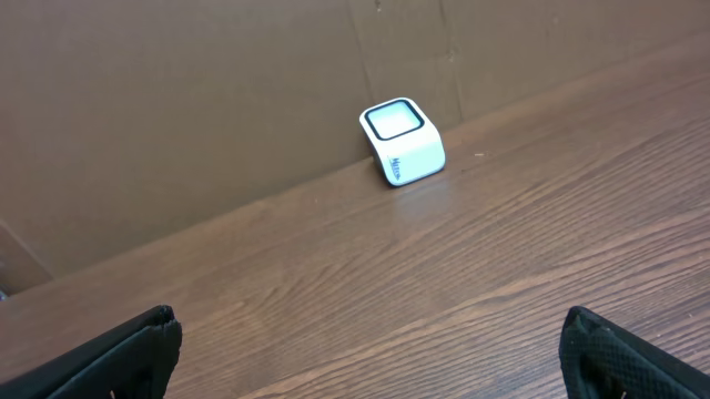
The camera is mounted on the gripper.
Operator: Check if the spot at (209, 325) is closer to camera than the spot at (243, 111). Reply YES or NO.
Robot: YES.
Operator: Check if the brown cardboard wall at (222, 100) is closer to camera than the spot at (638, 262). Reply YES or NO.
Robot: NO.
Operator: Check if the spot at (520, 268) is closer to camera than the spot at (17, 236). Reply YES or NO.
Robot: YES.
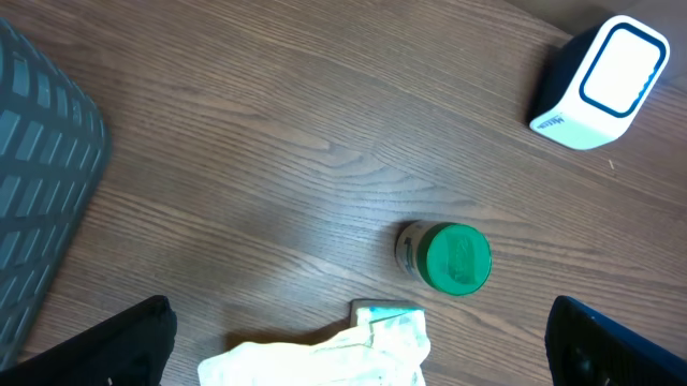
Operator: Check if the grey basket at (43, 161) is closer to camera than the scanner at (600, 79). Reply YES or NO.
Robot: YES.
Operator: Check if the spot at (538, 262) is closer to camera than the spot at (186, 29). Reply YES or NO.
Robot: NO.
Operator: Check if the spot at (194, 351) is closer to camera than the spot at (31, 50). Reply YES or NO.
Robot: NO.
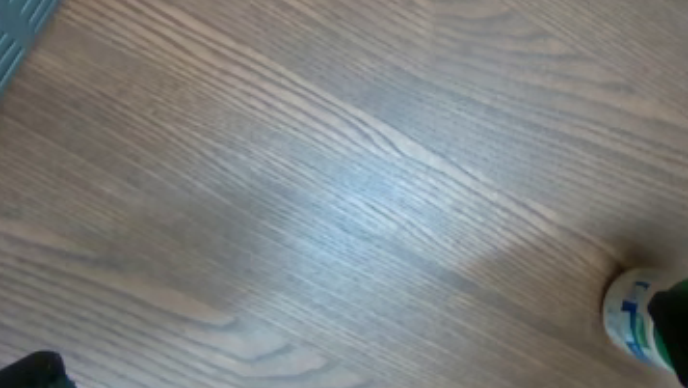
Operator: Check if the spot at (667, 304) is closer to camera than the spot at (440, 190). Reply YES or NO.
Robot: YES.
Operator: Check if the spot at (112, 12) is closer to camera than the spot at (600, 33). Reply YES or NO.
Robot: YES.
